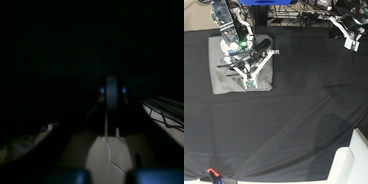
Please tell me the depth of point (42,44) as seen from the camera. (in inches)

5.1 inches

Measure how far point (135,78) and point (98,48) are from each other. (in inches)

1.8 inches

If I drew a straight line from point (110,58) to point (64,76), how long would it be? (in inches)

1.8 inches

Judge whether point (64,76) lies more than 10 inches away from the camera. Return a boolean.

False

